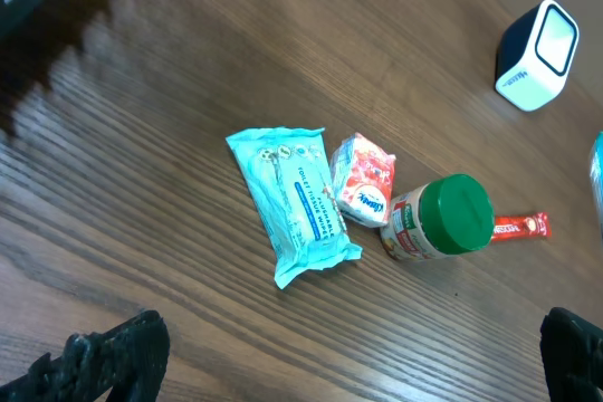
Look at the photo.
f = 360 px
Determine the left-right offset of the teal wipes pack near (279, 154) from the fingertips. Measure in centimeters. left: 5.9
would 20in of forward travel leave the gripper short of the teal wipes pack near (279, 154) no
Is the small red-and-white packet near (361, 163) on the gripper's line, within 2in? yes
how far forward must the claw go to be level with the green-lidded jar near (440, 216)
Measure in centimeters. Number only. 17.9
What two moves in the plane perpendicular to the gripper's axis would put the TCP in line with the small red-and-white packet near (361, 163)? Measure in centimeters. right: 0.5, then down: 3.7
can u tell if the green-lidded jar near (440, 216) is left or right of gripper right
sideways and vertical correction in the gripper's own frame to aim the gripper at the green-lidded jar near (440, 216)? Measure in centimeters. right: 6.6, then down: 6.2
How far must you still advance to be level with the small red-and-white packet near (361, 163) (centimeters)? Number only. 22.9
